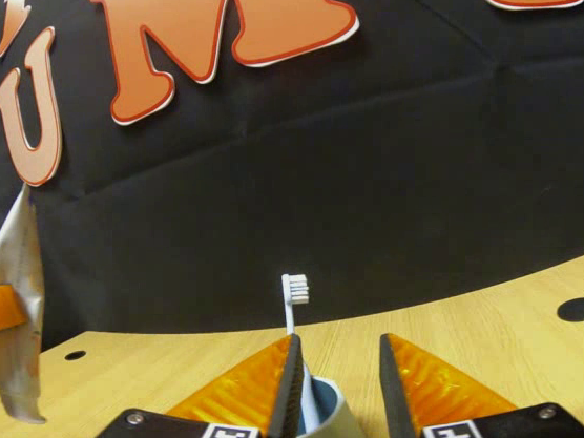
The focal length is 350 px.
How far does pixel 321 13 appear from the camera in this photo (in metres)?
0.33

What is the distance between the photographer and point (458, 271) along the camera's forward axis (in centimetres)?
42.9

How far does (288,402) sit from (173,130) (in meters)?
0.44

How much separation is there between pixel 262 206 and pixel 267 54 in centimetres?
22.9

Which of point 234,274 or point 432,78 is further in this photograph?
point 234,274

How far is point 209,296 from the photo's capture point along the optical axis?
55.6 cm

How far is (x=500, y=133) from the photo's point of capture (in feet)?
1.12

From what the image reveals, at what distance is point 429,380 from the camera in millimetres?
97

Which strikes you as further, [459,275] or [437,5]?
[459,275]

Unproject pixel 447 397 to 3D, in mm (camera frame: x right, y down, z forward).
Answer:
(47, 66, 84)

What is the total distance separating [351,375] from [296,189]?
27.4 cm

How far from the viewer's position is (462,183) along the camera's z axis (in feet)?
1.25

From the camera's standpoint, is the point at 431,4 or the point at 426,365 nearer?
the point at 426,365

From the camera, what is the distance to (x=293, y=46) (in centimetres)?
35.8

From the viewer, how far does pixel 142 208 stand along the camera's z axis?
518 mm

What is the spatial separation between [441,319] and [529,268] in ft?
0.54

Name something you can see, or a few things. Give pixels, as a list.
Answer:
- thin white toothbrush (289, 291)

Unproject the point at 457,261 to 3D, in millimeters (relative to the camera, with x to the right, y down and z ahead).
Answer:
(228, 70, 424)
